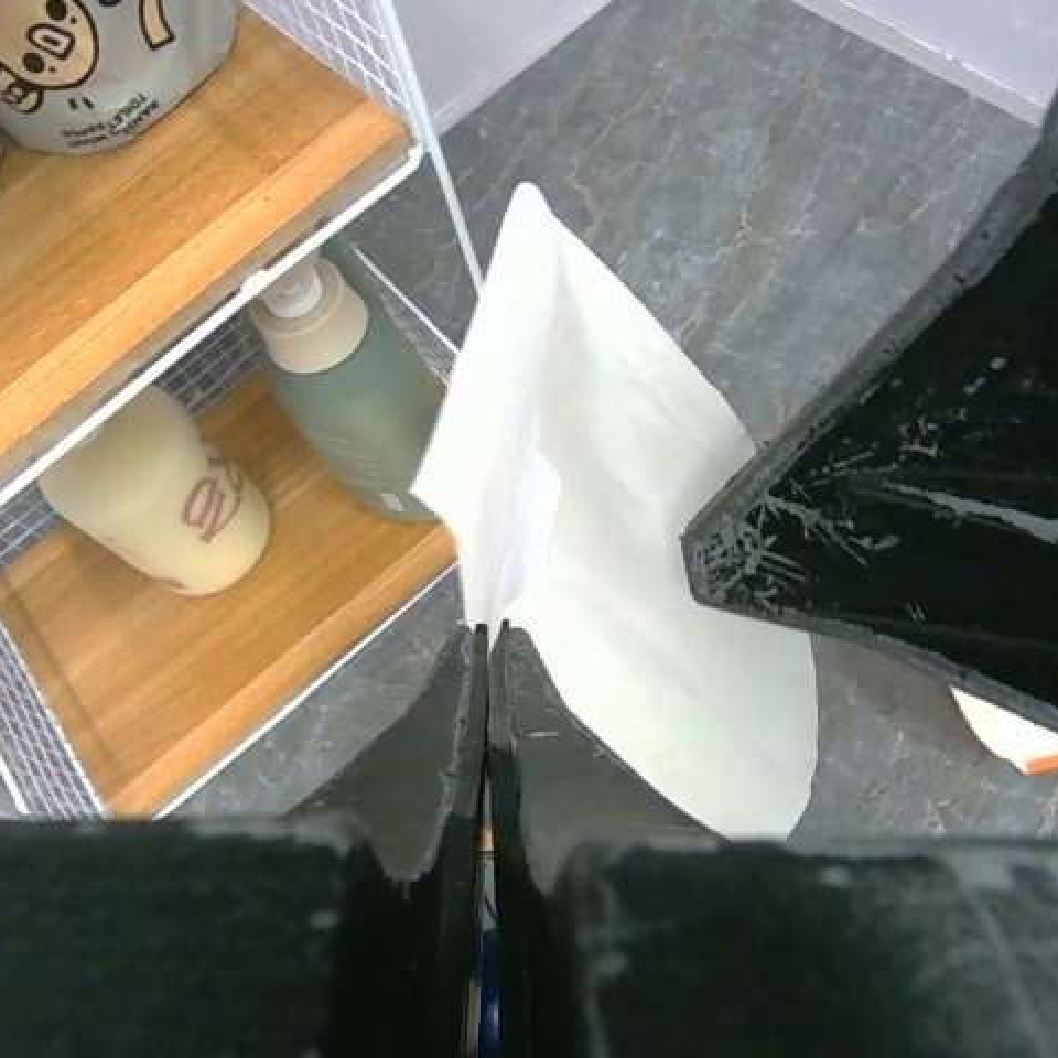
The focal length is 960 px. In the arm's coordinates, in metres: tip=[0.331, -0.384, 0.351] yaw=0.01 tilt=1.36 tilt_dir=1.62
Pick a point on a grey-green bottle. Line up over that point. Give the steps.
Grey-green bottle: at (353, 380)
Going straight down, the gripper lands at: (567, 772)
Error right in the picture ≈ -0.100 m
Error up in the picture ≈ 0.198 m
Picture right, in the arm's axes = (cos(yaw), sin(yaw)) = (cos(0.01), sin(0.01)) = (1.000, 0.010)
Picture up, in the arm's axes = (-sin(yaw), cos(yaw)) = (-0.010, 1.000)
Move = error right * picture right + error up * picture up = -0.100 * (1.000, 0.010) + 0.198 * (-0.010, 1.000) = (-0.102, 0.197) m
Target = tip + move = (0.331, -0.384) + (-0.102, 0.197) = (0.229, -0.187) m
Length of the move = sqrt((-0.102)^2 + 0.197^2) = 0.222 m
Already lined up (within 0.02 m)? 0.222 >= 0.02, so no
